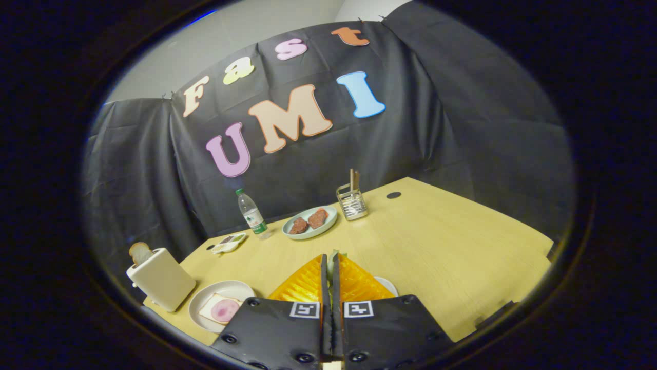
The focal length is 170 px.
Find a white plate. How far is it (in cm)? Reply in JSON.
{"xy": [313, 232], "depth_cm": 51.9}
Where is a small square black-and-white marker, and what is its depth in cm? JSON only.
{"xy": [304, 310], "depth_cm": 5.9}
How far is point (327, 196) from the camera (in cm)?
90.3
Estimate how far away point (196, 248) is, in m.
0.748
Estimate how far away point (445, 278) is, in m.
0.200
